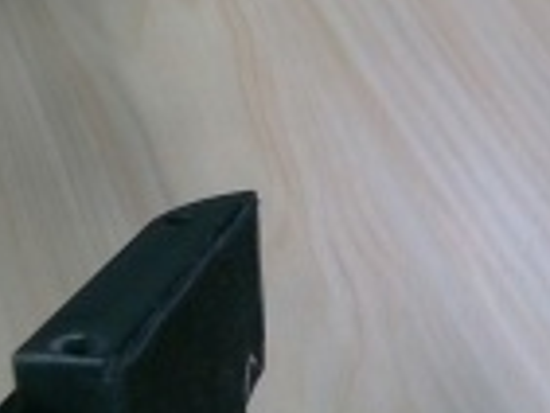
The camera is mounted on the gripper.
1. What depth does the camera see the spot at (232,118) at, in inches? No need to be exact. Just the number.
9
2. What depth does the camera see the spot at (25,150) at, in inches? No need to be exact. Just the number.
9
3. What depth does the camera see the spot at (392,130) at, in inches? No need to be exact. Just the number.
9
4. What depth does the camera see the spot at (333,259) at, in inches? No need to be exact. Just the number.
8
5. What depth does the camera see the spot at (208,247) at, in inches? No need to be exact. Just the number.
3
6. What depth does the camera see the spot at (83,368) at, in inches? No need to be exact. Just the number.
3
